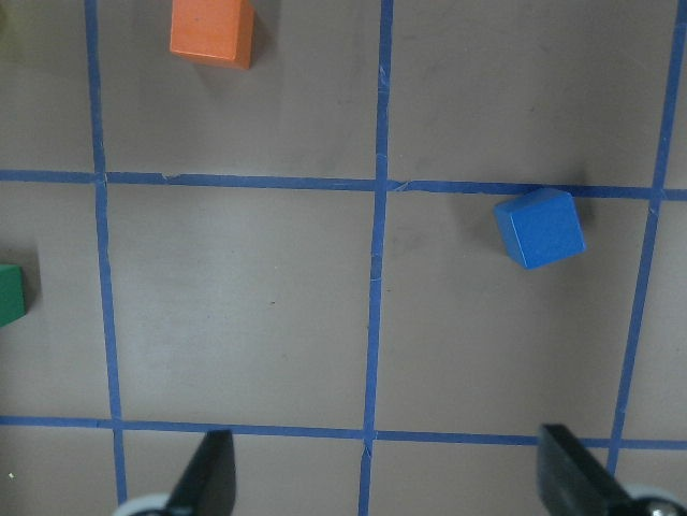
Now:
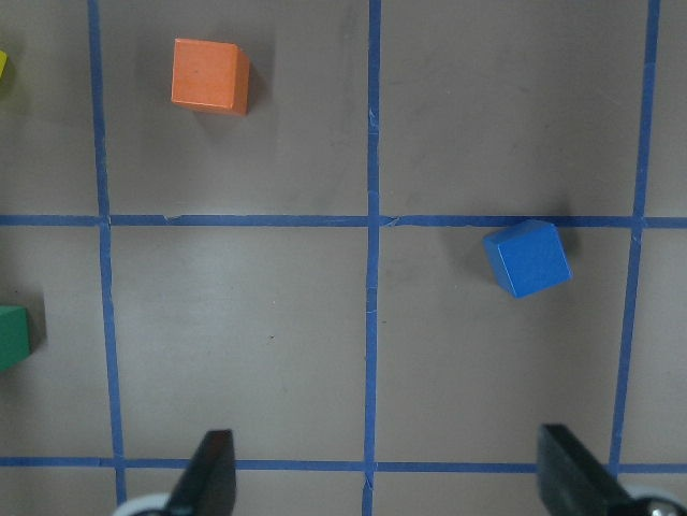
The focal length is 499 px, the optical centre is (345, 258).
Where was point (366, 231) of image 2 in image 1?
[373, 196]
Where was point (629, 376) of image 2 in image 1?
[637, 352]
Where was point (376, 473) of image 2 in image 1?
[375, 441]
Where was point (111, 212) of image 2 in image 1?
[107, 169]
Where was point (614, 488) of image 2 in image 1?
on the gripper
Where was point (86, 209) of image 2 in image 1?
[81, 165]
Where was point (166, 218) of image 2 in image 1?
[165, 177]
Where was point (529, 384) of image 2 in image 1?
[535, 357]
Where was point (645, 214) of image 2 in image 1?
[665, 186]
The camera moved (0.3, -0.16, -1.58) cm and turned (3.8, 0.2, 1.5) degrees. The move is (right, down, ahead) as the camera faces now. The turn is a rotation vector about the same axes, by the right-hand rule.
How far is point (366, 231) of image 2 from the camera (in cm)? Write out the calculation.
In image 1: (373, 196)
Lens distortion: small
Without the rotation = (373, 196) rotated by (-3.8, -0.2, -1.5) degrees = (370, 229)
Shift in x = 370 − 366 = 4 px, too small to triangulate
Depth ≈ 45.2 cm
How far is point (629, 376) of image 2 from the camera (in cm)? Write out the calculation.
In image 1: (637, 352)
Lens distortion: small
Without the rotation = (637, 352) rotated by (-3.8, -0.2, -1.5) degrees = (642, 379)
Shift in x = 642 − 629 = 13 px
Pixels from centre = 642 − 345 = 297 px
Depth = (focal length × move right − pixels from centre × move ahead) / shift = (499 × 0.3 − 297 × (-1.58)) / 13 = (149.7 − (-469.26)) / 13 = 618.96 / 13 = 47.6 cm
